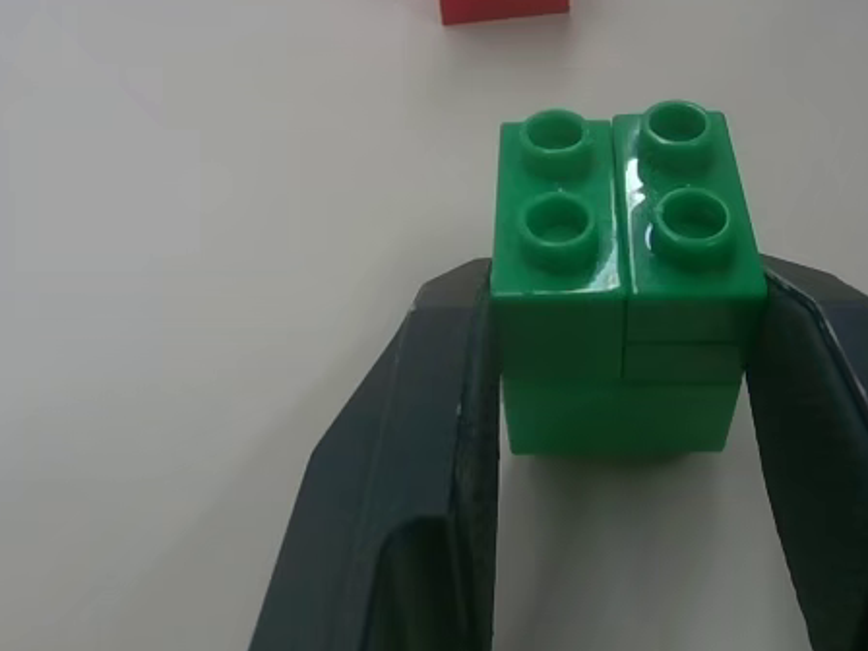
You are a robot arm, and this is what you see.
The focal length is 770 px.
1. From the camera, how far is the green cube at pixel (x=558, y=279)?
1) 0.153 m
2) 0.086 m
2
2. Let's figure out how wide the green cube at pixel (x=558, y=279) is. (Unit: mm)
15 mm
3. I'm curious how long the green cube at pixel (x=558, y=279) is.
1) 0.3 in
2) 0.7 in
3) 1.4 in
3
